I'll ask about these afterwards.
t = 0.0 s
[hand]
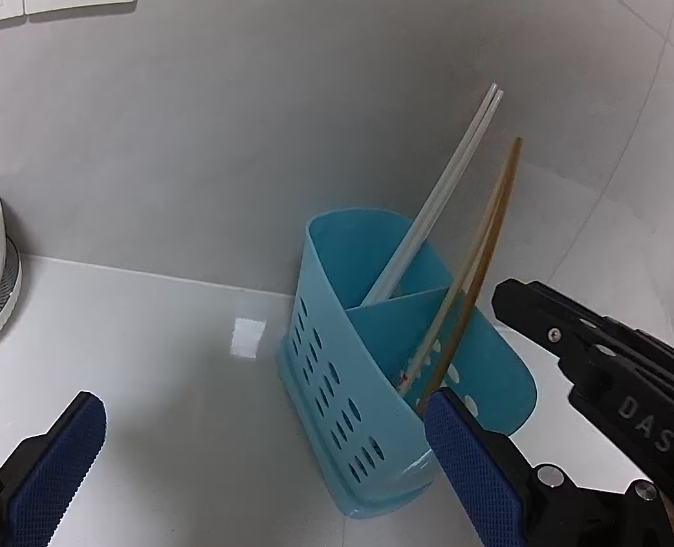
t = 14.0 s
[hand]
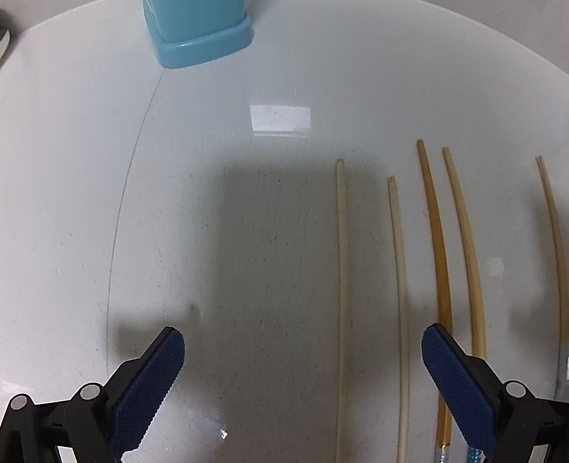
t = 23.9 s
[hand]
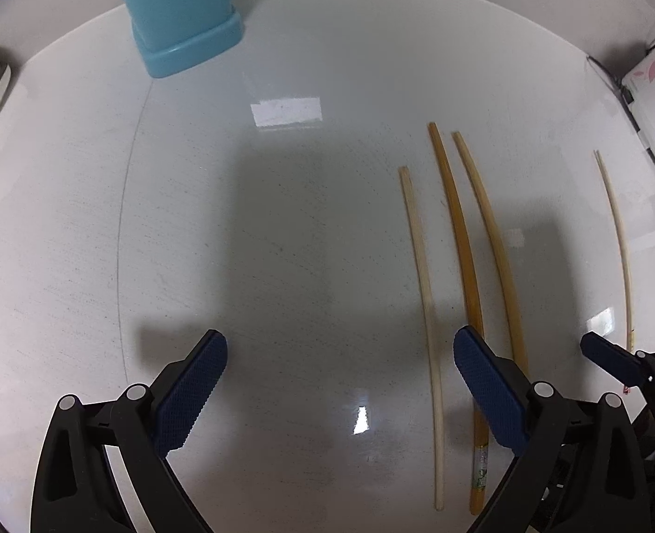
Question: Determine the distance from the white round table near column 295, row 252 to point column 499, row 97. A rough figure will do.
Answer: Roughly 199 mm.

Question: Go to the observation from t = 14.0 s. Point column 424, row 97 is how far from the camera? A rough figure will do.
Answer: Somewhere near 195 mm.

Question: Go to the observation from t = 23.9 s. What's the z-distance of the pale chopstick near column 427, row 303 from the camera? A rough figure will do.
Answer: It's 133 mm away.

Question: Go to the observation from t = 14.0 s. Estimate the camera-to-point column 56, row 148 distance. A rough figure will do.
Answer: 162 mm or so.

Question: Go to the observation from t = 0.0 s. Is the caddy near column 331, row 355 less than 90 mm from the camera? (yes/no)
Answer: No

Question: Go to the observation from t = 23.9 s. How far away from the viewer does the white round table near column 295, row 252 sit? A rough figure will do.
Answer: Its depth is about 131 mm.

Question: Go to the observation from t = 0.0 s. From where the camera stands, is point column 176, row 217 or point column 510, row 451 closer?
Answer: It looks like point column 510, row 451 is nearer.

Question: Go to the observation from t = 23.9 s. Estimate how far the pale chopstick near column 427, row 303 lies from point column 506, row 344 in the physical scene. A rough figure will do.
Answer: Straight line: 56 mm.

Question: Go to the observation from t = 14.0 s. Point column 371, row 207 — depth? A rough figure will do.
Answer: Depth: 159 mm.

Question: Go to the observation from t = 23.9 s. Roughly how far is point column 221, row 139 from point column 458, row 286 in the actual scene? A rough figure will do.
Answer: I'd say 148 mm.

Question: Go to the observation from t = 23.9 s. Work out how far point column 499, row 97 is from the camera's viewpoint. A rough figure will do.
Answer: 167 mm or so.

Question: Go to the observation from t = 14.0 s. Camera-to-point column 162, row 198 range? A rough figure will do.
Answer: I'd say 153 mm.

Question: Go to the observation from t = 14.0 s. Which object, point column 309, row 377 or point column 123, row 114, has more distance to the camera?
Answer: Point column 123, row 114 sits farther back.

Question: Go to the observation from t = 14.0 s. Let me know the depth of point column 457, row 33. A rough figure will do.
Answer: It's about 246 mm away.

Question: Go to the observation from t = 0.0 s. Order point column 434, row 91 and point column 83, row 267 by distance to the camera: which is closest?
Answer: Should be point column 434, row 91.

